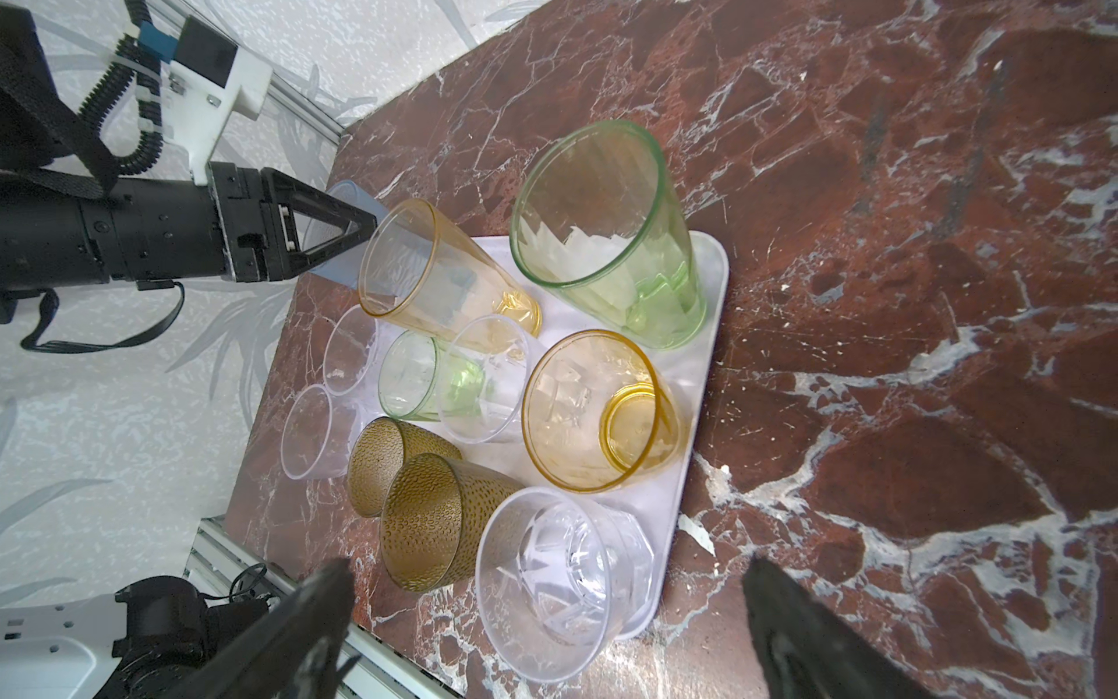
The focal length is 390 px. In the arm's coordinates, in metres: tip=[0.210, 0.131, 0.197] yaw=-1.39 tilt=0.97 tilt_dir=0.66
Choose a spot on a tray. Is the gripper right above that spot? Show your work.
Tray: at (650, 498)
Where the gripper would land: (719, 537)
Offset right in the picture ≈ -0.041 m
Offset up in the picture ≈ 0.022 m
Picture right, in the arm's axes = (cos(yaw), sin(yaw)) = (cos(-1.39), sin(-1.39)) = (0.180, -0.984)
Picture up, in the arm's axes = (-sin(yaw), cos(yaw)) = (0.984, 0.180)
Move = offset right × picture right + offset up × picture up = -0.041 × (0.180, -0.984) + 0.022 × (0.984, 0.180) = (0.014, 0.044) m
Target = tip + move = (0.210, 0.131) + (0.014, 0.044) = (0.224, 0.175) m
Distance to move = √(0.014² + 0.044²) = 0.046 m
Lined up (within 0.02 m)? 0.046 ≥ 0.02, so no
